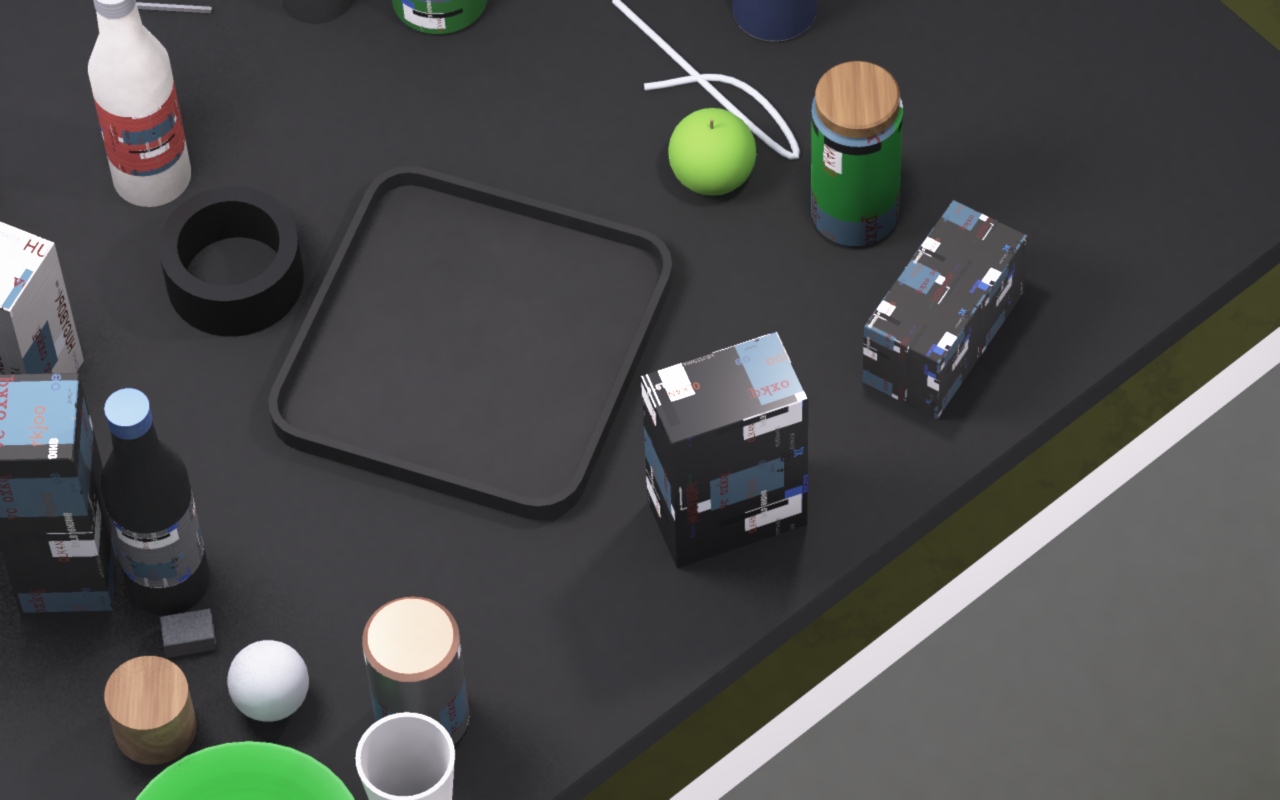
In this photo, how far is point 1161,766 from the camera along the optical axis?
10.809ft

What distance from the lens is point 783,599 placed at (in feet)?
10.161

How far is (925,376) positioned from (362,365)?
417 millimetres

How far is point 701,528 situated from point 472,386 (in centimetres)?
22.8

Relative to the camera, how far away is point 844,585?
311.4 cm

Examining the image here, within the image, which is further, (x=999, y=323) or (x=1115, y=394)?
(x=1115, y=394)

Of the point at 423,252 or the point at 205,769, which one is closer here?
the point at 205,769

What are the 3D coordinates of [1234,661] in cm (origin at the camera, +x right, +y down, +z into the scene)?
(44.3, 19.5, 324.6)

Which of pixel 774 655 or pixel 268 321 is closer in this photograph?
pixel 268 321

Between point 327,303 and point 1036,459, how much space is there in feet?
3.017

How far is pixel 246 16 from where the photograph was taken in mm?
3390

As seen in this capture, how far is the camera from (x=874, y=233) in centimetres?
324.2

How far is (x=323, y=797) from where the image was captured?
3.006 metres

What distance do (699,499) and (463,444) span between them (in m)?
0.215

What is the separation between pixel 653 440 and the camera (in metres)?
3.036

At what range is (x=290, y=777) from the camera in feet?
9.896

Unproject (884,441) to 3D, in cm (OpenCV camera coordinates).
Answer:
(17.8, 3.0, 316.5)
